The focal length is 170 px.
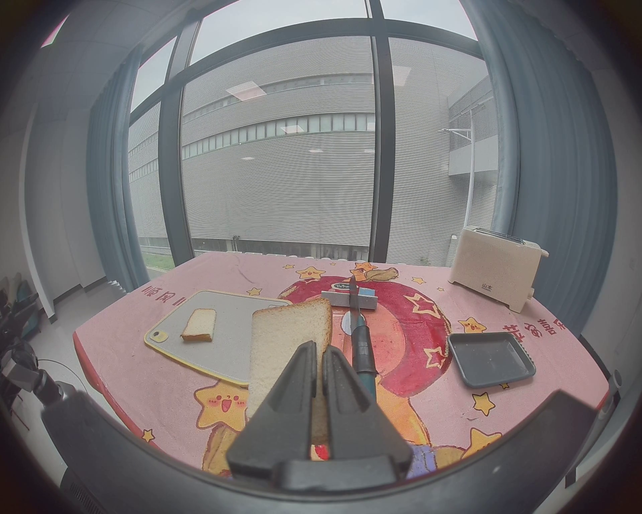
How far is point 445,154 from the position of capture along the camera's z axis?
0.652 metres

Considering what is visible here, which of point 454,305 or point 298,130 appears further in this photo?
point 298,130

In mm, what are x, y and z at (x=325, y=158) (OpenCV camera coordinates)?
(32, -507, 818)

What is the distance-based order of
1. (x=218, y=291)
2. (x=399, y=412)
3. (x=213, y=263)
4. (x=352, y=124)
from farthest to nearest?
(x=352, y=124)
(x=213, y=263)
(x=218, y=291)
(x=399, y=412)

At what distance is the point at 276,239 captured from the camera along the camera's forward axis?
104.5cm

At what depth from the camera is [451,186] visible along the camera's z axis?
2.289ft

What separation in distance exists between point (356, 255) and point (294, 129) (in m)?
0.770

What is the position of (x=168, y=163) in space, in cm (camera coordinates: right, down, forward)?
(-110.4, -68.9, 93.7)

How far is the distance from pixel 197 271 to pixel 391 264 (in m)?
0.644

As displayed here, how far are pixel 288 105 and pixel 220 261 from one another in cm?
86.7

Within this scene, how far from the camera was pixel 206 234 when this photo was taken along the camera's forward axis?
1.172 m

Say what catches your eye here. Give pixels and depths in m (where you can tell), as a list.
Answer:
- dark tray [491, 358]
- bread slice [287, 335]: 0.097 m

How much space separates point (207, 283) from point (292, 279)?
0.780 ft

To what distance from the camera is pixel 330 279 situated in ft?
1.547

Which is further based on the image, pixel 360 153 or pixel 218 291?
pixel 360 153

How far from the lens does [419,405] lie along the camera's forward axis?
154 mm

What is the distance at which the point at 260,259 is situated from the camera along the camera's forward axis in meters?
0.604

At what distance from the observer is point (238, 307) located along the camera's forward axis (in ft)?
1.125
